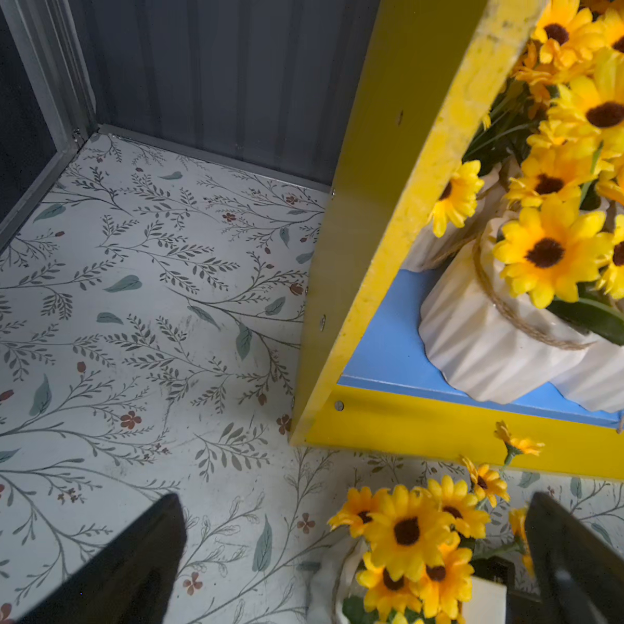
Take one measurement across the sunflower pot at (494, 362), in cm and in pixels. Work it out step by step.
Physical span ≈ 8.4 cm
Edge pixels: (454, 259), (538, 385)
Span in pixels = sqrt((538 - 454)^2 + (385 - 259)^2) = 151 px
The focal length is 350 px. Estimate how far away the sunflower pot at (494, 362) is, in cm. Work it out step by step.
Distance = focal length * physical span / span in pixels = 350 * 8.4 / 151 = 19.5 cm
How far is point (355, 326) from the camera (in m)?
0.169
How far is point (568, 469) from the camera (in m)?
0.380
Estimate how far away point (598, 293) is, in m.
0.162
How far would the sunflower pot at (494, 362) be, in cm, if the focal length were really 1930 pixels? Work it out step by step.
Distance = focal length * physical span / span in pixels = 1930 * 8.4 / 151 = 107.4 cm
